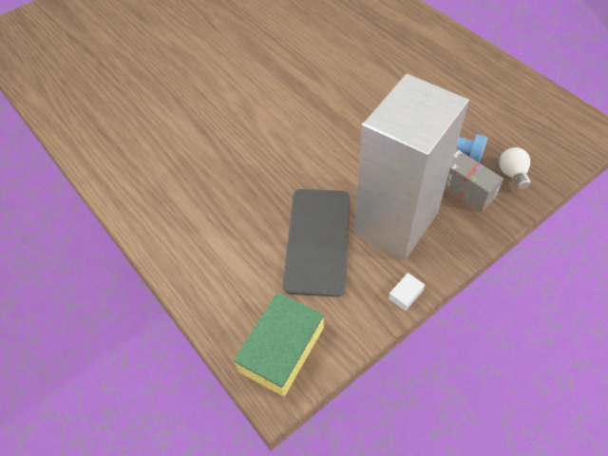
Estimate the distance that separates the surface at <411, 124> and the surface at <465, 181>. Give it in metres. About 0.196 m.
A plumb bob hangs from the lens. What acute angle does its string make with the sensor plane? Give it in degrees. About 56°.
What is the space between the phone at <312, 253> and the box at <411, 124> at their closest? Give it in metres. About 0.008 m.
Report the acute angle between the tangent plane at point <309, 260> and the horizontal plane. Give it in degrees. About 0°.
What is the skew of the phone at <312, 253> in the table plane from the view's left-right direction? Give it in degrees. About 85°.
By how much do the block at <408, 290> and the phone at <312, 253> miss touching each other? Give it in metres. About 0.051 m.
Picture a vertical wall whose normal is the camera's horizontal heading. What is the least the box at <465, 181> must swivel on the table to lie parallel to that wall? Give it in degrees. About 45°.
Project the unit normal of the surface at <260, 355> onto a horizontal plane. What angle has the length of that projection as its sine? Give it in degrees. About 0°.
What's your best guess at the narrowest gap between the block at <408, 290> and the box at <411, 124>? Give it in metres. About 0.023 m.
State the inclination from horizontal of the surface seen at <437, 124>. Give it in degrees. About 0°.
